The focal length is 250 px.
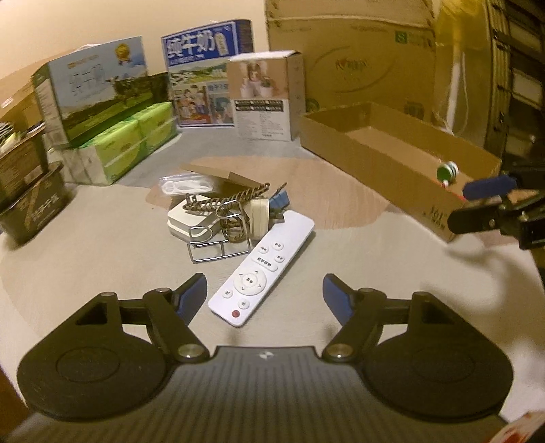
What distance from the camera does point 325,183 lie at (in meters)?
0.38

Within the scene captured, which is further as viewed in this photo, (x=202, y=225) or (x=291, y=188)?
(x=291, y=188)

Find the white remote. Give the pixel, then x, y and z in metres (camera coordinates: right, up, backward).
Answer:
[262,269], at (-0.003, -0.052, -0.243)

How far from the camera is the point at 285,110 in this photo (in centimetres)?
47.3

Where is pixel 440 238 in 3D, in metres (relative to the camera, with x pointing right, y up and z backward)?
(0.221, -0.028, -0.266)

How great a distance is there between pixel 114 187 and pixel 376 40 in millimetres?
636

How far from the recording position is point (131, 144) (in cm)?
47.5

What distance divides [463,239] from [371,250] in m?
0.14

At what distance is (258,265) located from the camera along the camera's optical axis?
0.25m

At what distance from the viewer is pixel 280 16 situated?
17.93 inches

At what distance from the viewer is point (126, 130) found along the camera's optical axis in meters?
0.45

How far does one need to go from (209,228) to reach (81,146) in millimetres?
363

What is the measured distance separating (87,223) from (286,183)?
13.44 inches

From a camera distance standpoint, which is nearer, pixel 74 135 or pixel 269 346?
pixel 269 346

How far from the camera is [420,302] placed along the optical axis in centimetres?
7.7

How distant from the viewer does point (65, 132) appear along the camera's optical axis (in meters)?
0.37

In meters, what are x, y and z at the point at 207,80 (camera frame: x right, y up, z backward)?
(-0.144, 0.338, -0.561)

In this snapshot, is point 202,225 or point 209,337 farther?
point 202,225
